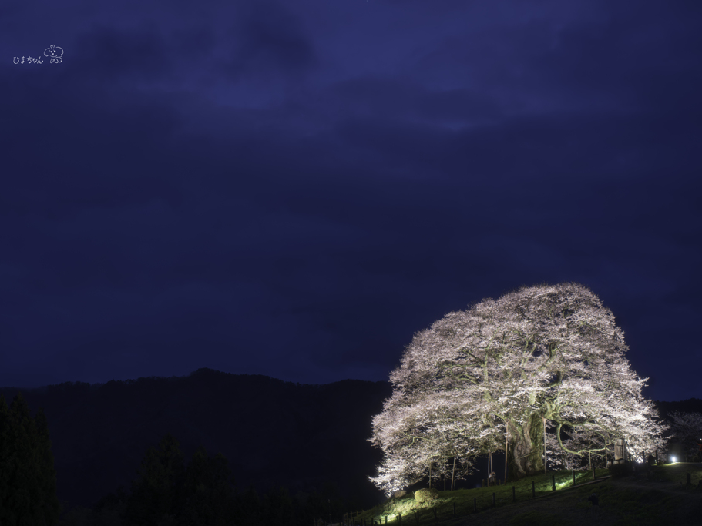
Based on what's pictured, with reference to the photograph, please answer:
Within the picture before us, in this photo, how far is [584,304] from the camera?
111 feet

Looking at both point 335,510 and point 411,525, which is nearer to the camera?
point 411,525

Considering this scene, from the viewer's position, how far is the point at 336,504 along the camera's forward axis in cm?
6185

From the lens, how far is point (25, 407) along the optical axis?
111 ft

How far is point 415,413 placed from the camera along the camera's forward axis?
33.4 meters

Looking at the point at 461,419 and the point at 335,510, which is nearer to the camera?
the point at 461,419

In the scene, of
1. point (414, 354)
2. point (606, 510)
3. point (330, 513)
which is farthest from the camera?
point (330, 513)

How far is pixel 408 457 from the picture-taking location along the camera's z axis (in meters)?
34.8

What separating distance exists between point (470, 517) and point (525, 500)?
9.09ft

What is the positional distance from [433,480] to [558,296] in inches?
640

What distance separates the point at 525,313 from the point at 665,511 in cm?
1415

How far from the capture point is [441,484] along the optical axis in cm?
7622

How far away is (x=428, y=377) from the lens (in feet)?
117

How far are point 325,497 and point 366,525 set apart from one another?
43.5 m

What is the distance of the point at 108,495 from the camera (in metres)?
70.9

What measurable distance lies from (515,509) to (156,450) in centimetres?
4166

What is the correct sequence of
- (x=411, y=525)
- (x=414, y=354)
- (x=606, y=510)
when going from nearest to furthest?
(x=606, y=510) < (x=411, y=525) < (x=414, y=354)

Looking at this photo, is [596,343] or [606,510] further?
[596,343]

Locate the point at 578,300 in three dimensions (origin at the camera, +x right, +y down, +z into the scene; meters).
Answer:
(13.01, 2.18, 34.03)

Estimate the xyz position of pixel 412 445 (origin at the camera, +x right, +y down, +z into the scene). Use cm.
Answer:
(364, 1080, 3495)

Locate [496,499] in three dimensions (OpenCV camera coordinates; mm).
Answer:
(7248, 11784, 29512)

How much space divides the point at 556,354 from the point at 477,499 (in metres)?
9.31

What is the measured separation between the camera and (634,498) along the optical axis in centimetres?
2367
